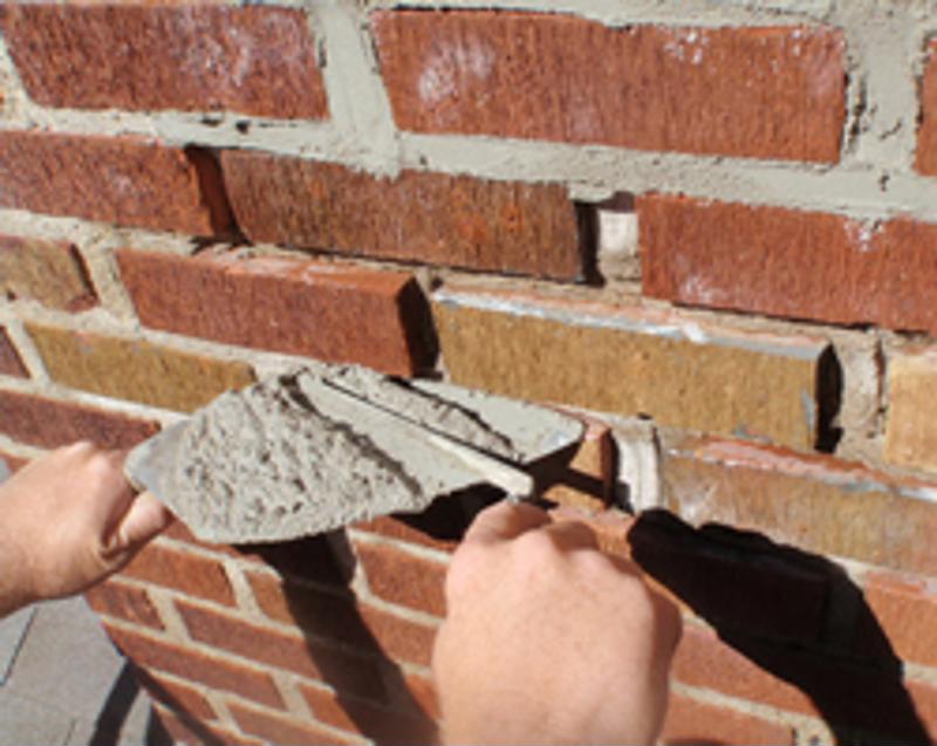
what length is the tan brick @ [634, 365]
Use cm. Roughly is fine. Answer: 19 cm
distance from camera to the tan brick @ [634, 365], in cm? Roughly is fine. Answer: 71 cm
